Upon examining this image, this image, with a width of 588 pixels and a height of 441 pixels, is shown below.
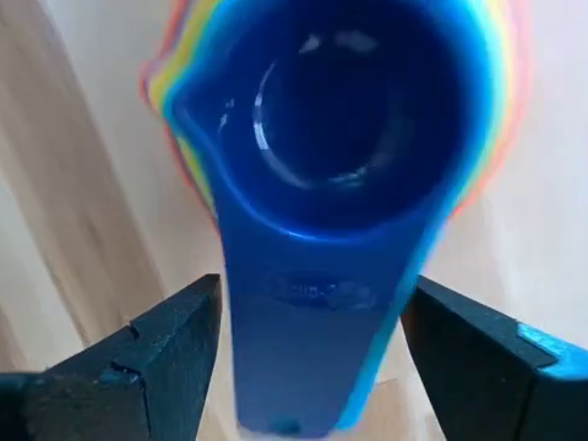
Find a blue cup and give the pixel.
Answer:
(349,110)

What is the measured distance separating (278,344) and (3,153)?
0.138 meters

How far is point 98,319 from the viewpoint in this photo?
167mm

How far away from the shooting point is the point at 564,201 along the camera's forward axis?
0.158 m

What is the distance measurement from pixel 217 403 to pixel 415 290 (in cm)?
12.0

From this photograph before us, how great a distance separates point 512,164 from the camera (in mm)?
155

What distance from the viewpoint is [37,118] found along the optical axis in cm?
15.1

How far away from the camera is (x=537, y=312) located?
0.166 meters

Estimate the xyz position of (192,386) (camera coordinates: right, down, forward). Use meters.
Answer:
(-0.020, 0.033, 0.079)

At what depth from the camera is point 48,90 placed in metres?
0.149

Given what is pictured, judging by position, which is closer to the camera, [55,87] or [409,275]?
[409,275]

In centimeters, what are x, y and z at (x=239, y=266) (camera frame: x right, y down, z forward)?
(-1.2, 1.0, 8.7)

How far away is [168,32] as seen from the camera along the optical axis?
0.146m

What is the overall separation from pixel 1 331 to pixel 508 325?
19.5cm

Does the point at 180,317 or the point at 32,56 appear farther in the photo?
the point at 32,56

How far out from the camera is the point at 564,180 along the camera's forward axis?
0.513 ft

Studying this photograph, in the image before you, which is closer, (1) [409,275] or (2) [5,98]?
(1) [409,275]
